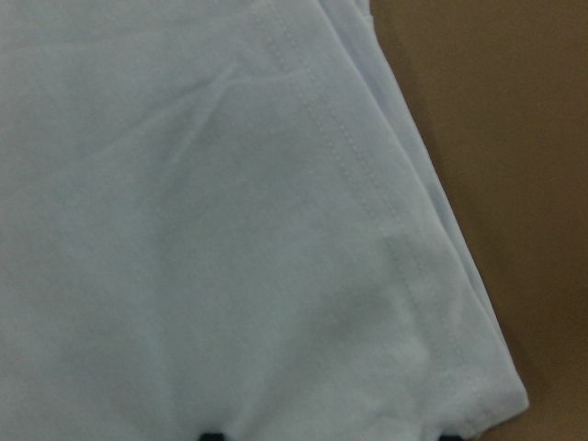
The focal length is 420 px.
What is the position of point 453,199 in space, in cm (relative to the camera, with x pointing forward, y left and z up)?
(14.4, -5.4, 0.7)

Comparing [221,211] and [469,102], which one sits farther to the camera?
[221,211]

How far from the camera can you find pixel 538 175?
14.4cm

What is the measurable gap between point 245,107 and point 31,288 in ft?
0.361

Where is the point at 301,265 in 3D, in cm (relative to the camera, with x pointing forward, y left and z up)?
(16.4, -0.3, -1.8)

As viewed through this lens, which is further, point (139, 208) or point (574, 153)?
point (139, 208)

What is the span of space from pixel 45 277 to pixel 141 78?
3.48 inches

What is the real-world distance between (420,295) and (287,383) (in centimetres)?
6.0

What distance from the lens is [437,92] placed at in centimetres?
14.5

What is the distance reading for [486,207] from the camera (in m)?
0.143

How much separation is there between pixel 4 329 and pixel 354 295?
133 mm

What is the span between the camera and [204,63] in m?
0.177

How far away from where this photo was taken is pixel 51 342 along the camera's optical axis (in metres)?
0.163

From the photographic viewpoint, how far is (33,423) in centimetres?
15.4

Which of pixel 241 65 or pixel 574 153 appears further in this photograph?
pixel 241 65

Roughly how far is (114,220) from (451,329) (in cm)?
13.8

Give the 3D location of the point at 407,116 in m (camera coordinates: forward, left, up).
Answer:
(0.146, -0.039, 0.035)

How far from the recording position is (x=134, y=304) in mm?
165

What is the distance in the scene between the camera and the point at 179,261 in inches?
6.65

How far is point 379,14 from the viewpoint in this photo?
0.144 m

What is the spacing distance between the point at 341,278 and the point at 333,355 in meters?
0.029
